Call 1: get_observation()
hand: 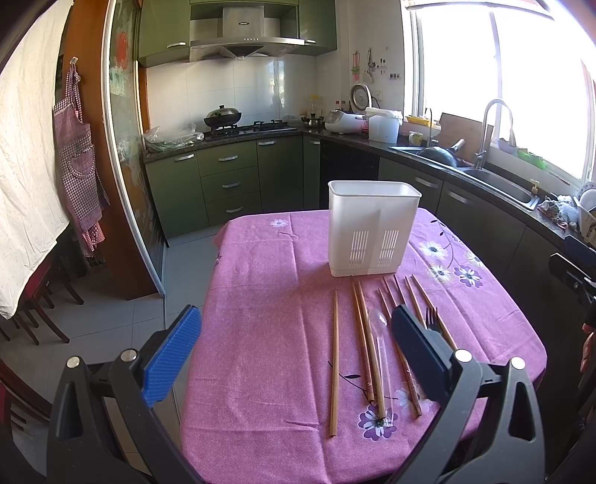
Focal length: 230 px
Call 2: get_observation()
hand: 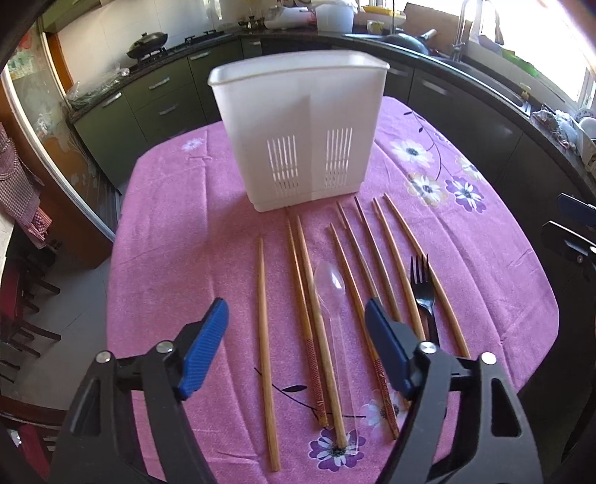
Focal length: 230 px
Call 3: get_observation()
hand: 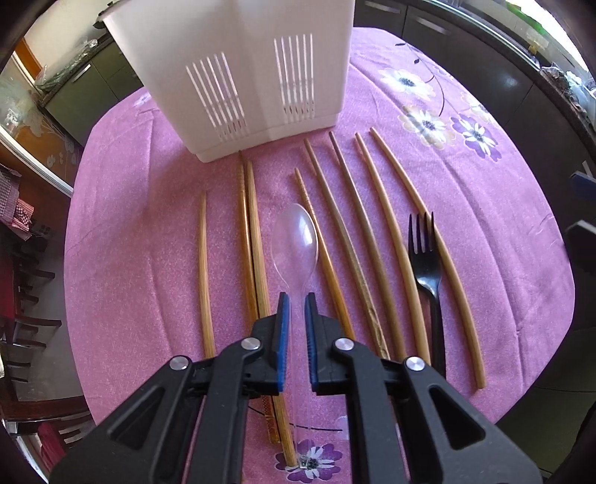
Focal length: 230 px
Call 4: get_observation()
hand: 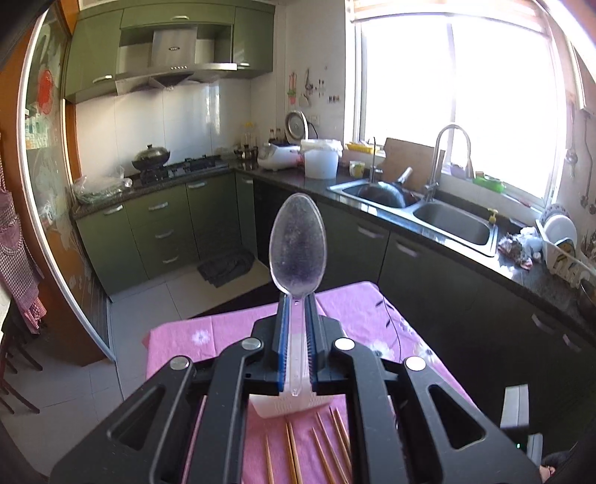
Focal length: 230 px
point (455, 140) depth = 0.963 m
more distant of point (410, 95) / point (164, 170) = Point (164, 170)
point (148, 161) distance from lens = 1.325 m
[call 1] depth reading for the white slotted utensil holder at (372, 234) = 0.349 m
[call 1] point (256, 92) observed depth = 1.870 m
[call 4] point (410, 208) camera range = 0.903 m
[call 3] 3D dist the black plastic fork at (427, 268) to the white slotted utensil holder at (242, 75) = 0.178 m
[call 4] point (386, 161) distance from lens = 1.234 m
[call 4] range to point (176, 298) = 1.509 m
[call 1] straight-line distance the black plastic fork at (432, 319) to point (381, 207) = 0.197 m
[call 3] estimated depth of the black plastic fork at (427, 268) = 0.141 m
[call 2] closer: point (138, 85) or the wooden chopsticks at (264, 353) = The wooden chopsticks at (264, 353)
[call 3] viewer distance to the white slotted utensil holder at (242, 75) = 0.112 m
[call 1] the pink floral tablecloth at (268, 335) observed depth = 0.305 m
